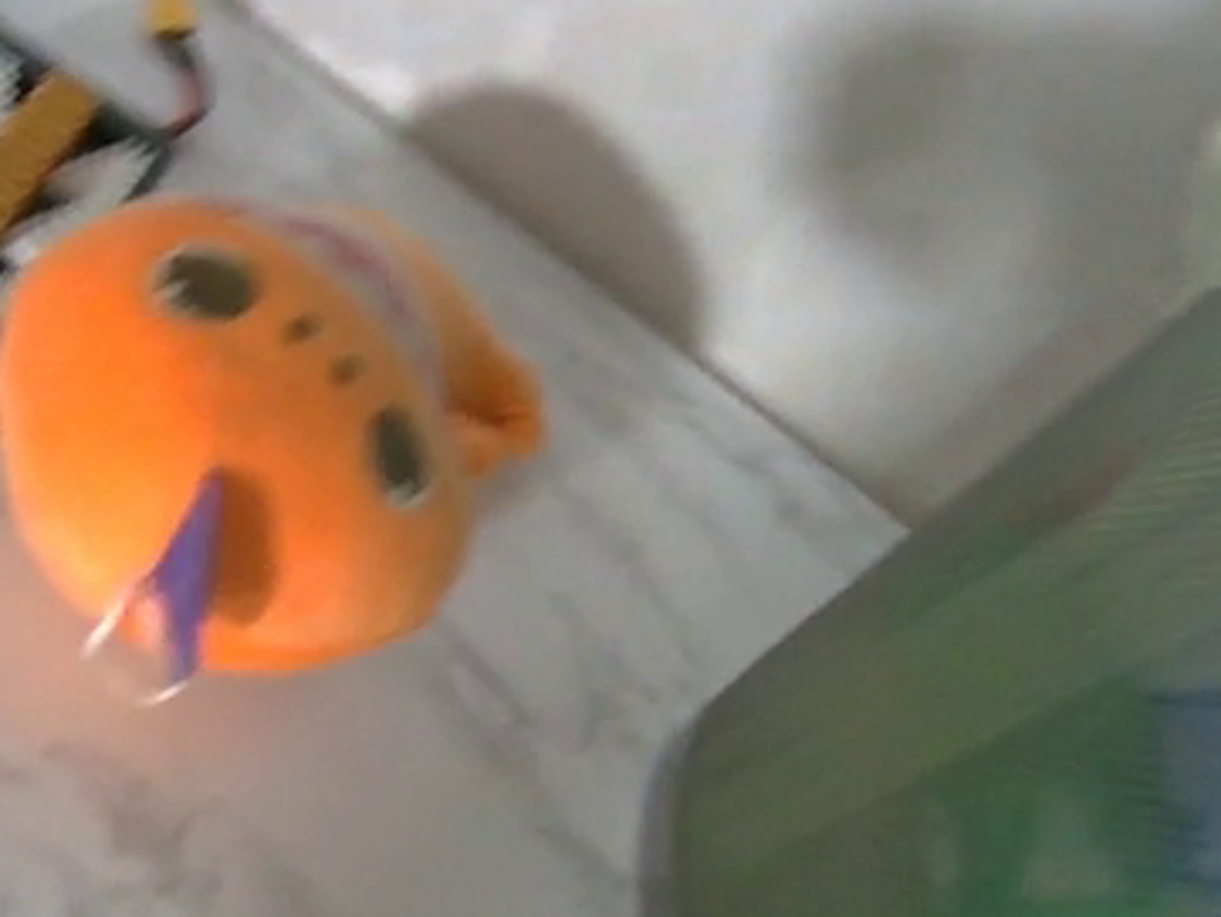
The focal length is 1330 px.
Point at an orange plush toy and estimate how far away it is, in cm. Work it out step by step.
Location: (255, 404)
Opposite edges: (201, 201), (338, 658)
Span in the image = √((338 - 201)² + (658 - 201)²) = 477 px
Actual span ≈ 10.6 cm
Depth = focal length · actual span / span in the image = 1330 · 10.6 / 477 = 29.6 cm
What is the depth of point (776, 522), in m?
0.54
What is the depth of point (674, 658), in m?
0.45
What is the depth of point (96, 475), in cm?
26.8
